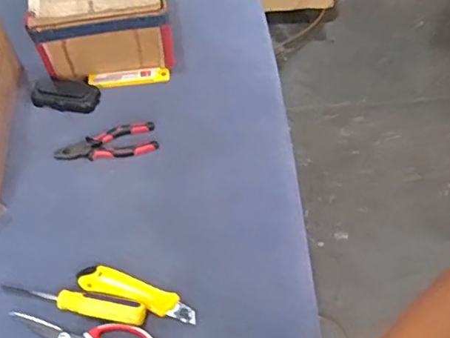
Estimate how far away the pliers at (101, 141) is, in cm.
80.0
